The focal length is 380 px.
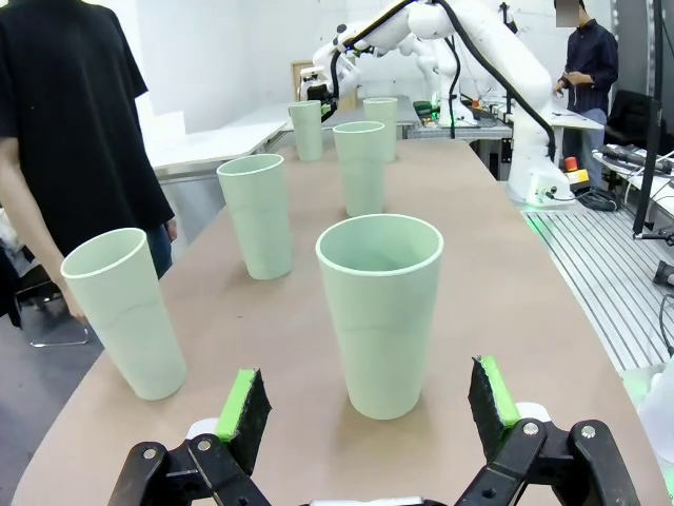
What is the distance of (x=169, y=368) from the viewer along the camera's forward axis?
346 mm

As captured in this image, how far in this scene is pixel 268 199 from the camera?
1.537 feet

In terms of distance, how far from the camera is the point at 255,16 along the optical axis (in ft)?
10.324

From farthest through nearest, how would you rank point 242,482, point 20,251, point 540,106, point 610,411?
point 20,251 → point 540,106 → point 610,411 → point 242,482

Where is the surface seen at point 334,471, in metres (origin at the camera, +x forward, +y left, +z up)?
(0.276, 0.004, -0.169)

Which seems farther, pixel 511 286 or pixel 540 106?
pixel 540 106

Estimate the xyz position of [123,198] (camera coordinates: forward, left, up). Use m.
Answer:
(0.715, 0.459, 0.132)

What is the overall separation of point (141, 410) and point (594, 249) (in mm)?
936

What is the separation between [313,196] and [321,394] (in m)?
0.524

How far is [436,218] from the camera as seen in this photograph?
2.145 ft

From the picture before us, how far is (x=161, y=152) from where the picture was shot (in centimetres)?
150.7

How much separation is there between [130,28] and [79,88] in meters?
1.519

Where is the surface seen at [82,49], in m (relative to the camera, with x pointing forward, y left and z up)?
(0.548, 0.510, 0.420)

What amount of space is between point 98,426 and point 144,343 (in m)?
0.121

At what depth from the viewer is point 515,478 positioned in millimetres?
69

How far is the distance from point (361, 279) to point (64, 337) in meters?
2.439

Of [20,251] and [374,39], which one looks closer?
[374,39]

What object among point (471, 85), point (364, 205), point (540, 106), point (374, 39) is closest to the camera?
point (364, 205)

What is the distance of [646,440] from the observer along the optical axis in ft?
0.772

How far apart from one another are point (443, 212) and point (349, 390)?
441 millimetres

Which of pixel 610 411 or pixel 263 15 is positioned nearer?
pixel 610 411

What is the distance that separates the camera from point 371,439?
30.0 centimetres

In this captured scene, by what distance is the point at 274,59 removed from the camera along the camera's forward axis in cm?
337.9
